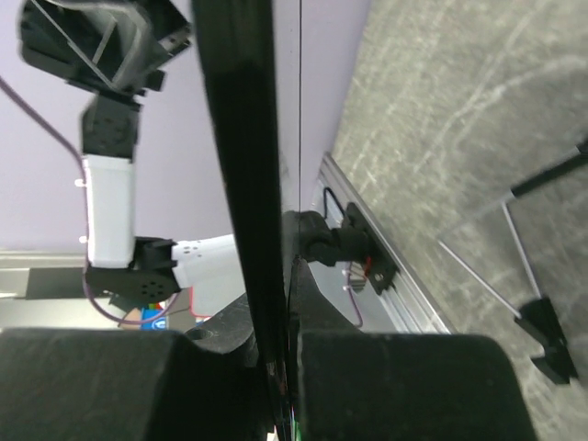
1. How far does the camera sit from the spot at pixel <145, 186>? A rough figure will do.
32 inches.
2. Give the depth of the spot at pixel <162, 161> relative to the camera. A rough figure will do.
31 inches.
3. How far is it from the spot at pixel <374, 126> over to the spot at pixel <145, 186>? A rough figure will do.
21 inches.
4. What's farther from the viewpoint: the spot at pixel <124, 145> or the spot at pixel <374, 126>?
The spot at pixel <374, 126>.
5. For this image, determine the depth of the spot at pixel <129, 215>. A rough figure will do.
19 inches.
6. Find the distance between the spot at pixel <16, 241> and the camera. A rough figure will do.
32 inches.
